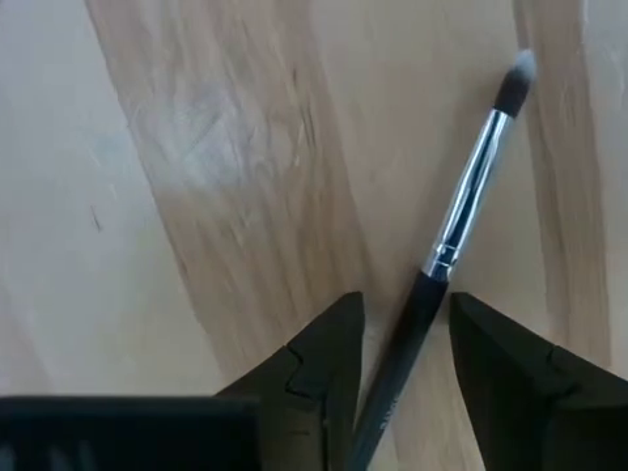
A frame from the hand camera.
Depth aside, aligning with the thin brush seen at (x=466, y=196) needs a move of 1.3cm right and 3.0cm up.
The thin brush seen at (x=466, y=196) has a depth from the camera of 10.2cm.
